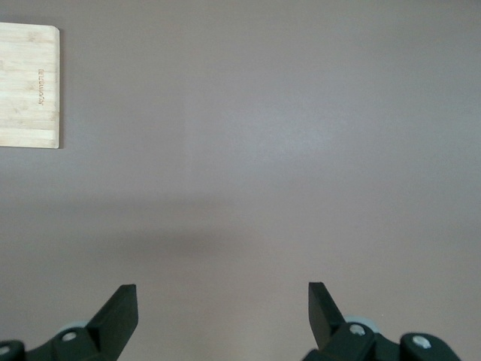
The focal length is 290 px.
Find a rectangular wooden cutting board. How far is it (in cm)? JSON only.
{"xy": [28, 47], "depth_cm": 56.9}
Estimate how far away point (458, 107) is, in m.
0.610
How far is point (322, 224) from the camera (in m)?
0.621
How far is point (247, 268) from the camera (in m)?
0.624
